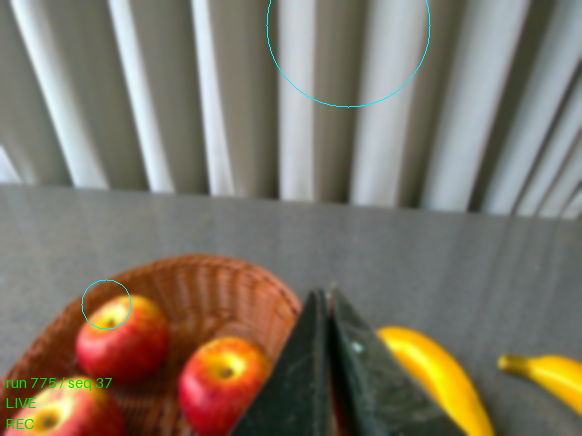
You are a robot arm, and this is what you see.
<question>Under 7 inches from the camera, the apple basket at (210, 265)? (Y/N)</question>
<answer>N</answer>
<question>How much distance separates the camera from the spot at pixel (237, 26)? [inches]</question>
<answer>approx. 20.2 inches</answer>
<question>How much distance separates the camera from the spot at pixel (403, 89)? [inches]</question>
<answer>approx. 21.1 inches</answer>
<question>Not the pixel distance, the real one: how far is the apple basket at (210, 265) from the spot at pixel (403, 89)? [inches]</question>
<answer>approx. 14.9 inches</answer>
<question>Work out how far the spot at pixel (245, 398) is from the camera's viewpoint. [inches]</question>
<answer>approx. 10.0 inches</answer>
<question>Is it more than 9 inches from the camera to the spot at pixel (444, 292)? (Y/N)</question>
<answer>Y</answer>
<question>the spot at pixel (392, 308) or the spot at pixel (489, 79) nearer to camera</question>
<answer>the spot at pixel (392, 308)</answer>
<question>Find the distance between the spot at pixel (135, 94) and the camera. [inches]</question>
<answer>approx. 22.5 inches</answer>
